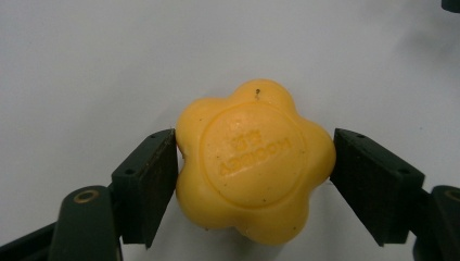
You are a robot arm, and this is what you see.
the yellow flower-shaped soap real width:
5.7 centimetres
